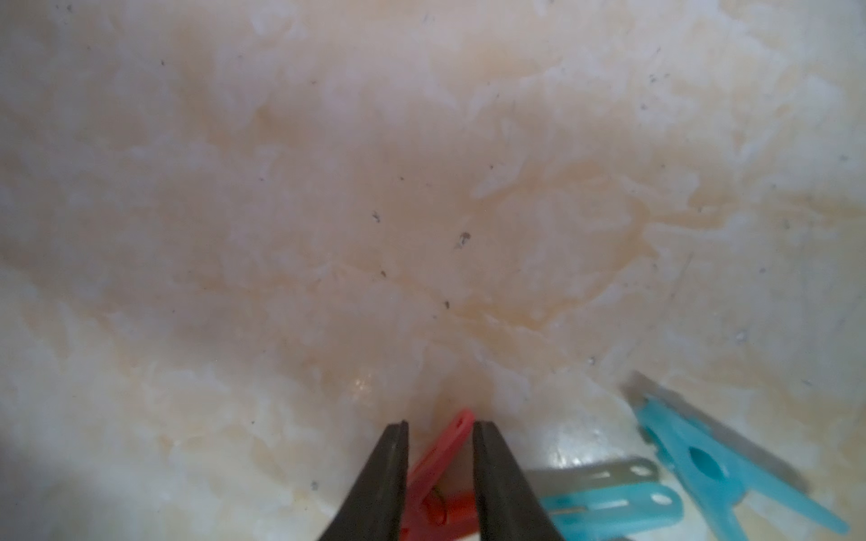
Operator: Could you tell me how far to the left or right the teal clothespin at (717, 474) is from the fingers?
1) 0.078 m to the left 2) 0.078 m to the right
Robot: 2) 0.078 m to the right
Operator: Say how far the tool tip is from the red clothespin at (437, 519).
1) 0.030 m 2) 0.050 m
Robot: 1) 0.030 m
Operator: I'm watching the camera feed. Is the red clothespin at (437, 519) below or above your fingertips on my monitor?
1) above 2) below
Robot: 2) below
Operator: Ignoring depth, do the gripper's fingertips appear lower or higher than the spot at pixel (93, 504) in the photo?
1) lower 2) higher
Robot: 2) higher
